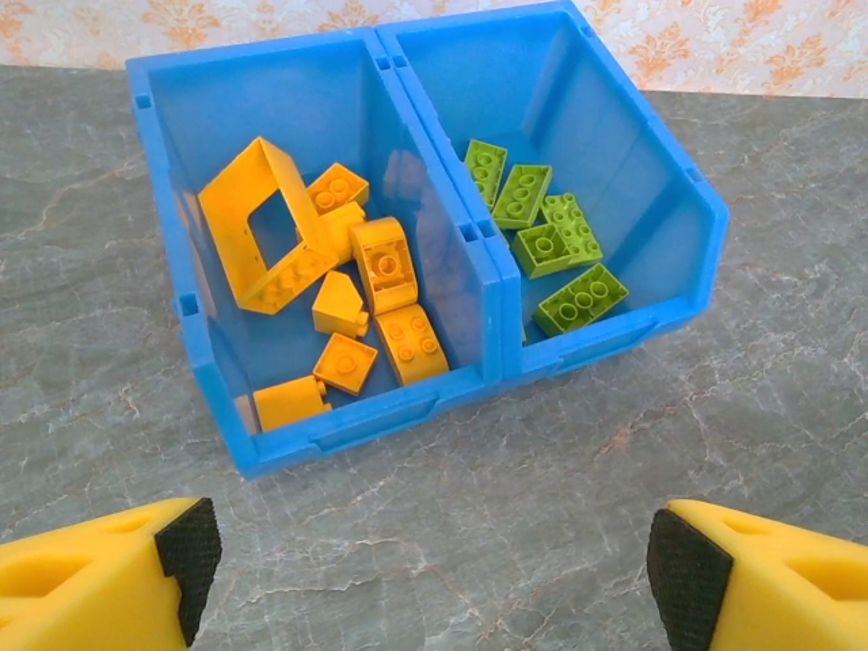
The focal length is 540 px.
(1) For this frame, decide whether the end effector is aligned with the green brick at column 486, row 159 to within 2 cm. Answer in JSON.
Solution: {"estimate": false}
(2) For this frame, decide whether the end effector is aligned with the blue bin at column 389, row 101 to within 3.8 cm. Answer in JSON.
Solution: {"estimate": false}
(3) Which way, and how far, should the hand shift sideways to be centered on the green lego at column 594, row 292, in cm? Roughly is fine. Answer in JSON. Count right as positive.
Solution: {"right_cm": 12}
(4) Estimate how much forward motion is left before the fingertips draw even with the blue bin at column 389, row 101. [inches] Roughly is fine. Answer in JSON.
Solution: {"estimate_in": 11}
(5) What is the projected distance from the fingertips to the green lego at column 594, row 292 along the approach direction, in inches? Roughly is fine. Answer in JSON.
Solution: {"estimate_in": 12}
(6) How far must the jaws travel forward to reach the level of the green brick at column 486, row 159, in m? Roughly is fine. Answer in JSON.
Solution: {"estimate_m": 0.39}
